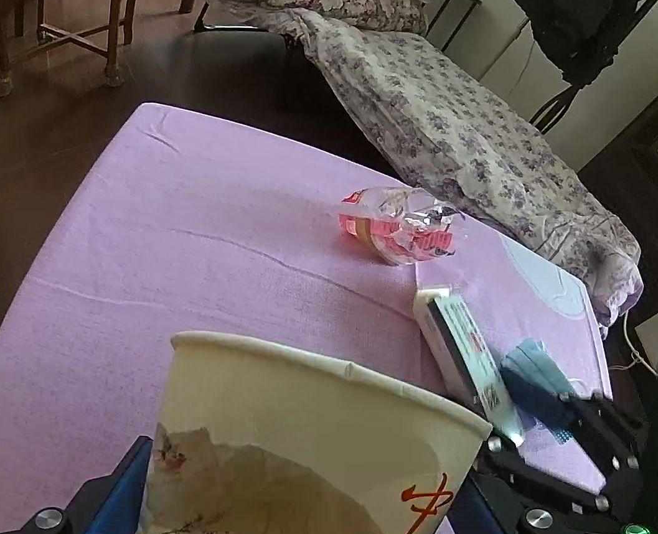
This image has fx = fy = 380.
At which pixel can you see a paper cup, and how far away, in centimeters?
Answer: (295, 475), 7 centimetres
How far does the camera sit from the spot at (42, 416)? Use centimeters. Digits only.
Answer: 12
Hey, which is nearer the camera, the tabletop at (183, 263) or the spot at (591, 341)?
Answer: tabletop at (183, 263)
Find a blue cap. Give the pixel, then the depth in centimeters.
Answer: not found
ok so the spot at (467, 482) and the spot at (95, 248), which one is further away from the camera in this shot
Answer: spot at (95, 248)
